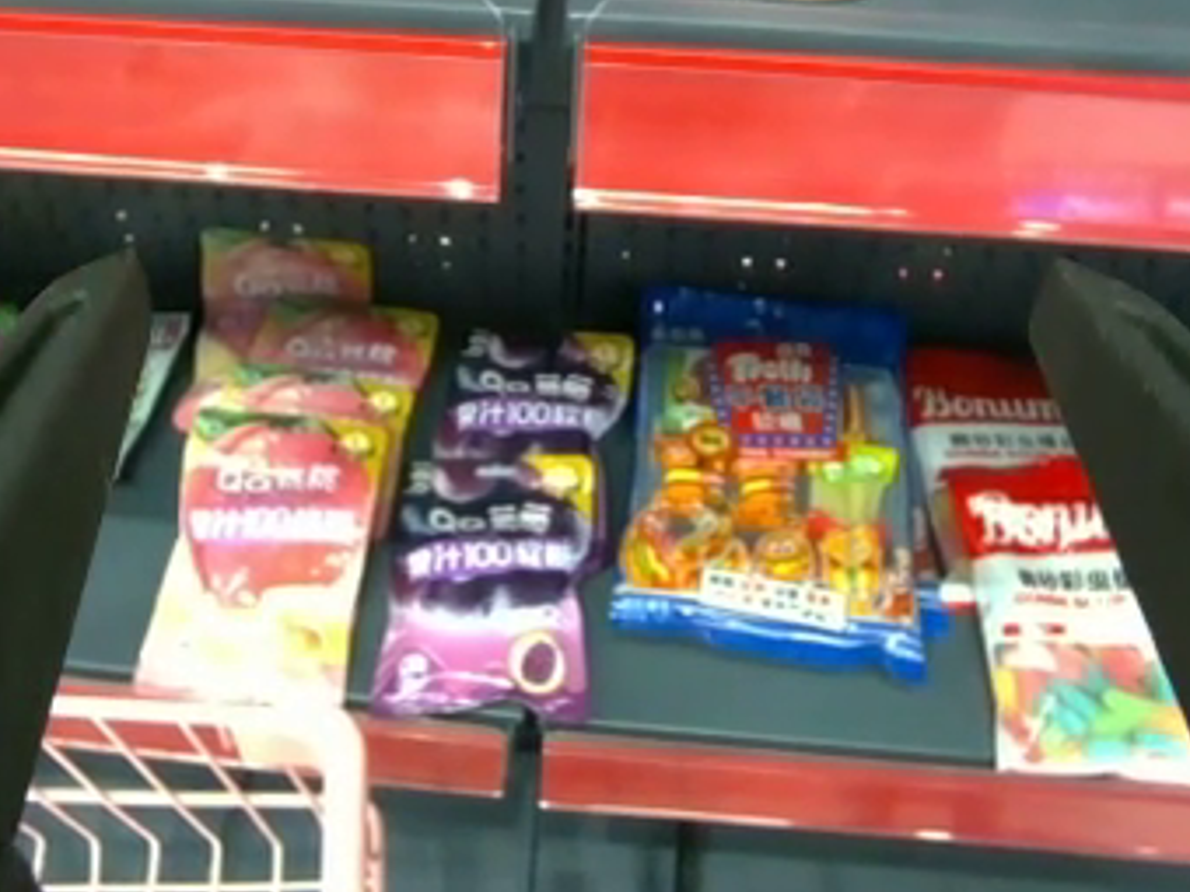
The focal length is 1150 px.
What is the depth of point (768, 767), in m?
0.57
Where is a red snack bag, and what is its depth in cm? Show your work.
Pixel: (1079, 680)
Endpoints: (1042, 463), (1101, 772)
Span in the image = √((1101 - 1042)² + (772 - 463)²) = 315 px
True span ≈ 16.0 cm
Distance = focal length · true span / span in the image = 1150 · 16.0 / 315 = 58.4 cm
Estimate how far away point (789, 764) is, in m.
0.57
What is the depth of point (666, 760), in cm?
57.6
